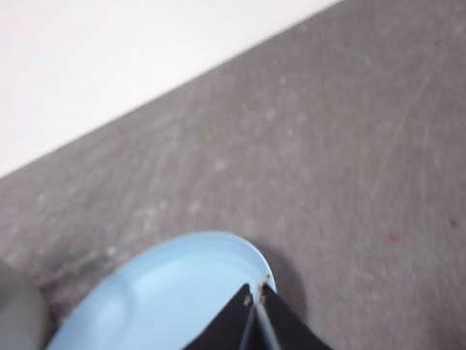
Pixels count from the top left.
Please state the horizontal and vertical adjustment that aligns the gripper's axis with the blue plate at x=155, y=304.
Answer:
left 8.0 cm, down 12.8 cm
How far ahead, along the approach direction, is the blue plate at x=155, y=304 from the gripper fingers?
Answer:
18.9 cm
